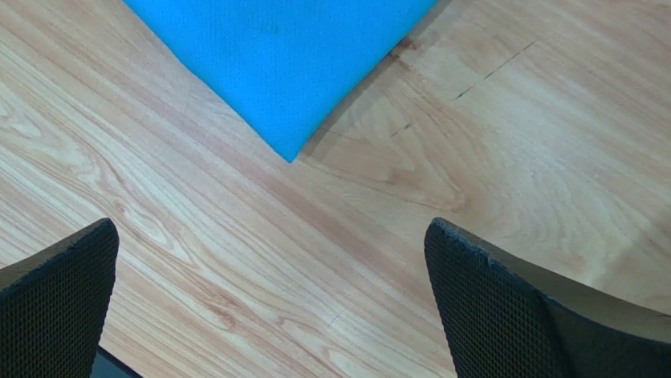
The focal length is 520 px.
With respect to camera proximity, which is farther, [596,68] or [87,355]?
[596,68]

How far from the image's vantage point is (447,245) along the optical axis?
0.449ft

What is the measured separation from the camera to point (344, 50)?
193 mm

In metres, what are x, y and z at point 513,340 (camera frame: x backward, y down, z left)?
(-0.101, 0.028, -0.032)

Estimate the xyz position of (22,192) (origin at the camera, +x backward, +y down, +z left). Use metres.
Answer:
(-0.241, 0.002, 0.156)

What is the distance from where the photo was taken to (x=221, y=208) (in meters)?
0.23

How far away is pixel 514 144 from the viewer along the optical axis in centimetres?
20.8

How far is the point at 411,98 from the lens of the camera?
0.21 metres

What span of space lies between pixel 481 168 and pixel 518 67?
41 millimetres

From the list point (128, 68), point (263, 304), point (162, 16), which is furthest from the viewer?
point (263, 304)

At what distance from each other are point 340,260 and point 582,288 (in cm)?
13.7

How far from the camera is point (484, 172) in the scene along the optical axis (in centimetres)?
21.2

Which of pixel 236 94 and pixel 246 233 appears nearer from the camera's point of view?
pixel 236 94

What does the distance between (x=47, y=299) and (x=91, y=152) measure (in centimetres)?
14.9

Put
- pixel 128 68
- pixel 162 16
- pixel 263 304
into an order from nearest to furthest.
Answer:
pixel 162 16 → pixel 128 68 → pixel 263 304

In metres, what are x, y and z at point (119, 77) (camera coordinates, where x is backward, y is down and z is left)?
(-0.220, -0.050, 0.096)

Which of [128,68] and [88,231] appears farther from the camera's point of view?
[128,68]

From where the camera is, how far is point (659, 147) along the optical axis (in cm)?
20.2

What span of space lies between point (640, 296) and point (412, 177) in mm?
99

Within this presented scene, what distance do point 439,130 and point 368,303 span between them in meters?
0.08

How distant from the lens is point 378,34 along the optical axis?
192mm

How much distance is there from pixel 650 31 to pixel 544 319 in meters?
0.15

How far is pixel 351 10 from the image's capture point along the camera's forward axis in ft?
0.62
